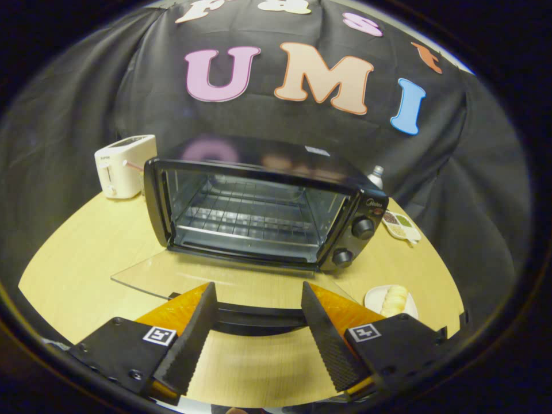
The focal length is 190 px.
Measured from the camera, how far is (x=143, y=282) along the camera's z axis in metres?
0.21

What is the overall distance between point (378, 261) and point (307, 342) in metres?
0.26

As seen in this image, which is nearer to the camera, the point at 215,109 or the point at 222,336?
the point at 222,336

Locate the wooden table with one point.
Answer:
(84, 259)

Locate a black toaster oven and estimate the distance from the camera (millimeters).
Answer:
(268, 200), 418 millimeters

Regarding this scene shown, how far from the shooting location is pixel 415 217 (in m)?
0.88

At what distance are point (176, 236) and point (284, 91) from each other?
601mm

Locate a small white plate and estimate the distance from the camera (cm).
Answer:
[376, 297], 26.6 cm

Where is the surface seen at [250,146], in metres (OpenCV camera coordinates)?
(-0.038, -0.109, 0.282)

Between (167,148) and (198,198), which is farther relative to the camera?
(167,148)

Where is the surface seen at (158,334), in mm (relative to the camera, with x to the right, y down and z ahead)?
(-50, 65, 51)

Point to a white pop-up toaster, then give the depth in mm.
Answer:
(124, 165), 316 mm

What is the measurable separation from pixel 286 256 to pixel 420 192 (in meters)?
0.93

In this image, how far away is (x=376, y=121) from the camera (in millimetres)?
581

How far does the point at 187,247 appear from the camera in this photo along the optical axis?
0.865ft

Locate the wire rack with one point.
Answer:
(248, 221)

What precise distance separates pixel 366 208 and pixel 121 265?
1.270ft

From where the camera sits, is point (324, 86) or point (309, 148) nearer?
point (309, 148)

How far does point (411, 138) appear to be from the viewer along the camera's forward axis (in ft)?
2.00

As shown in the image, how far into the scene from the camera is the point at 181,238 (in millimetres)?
270

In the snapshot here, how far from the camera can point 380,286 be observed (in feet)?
0.98

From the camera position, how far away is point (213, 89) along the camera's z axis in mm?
516
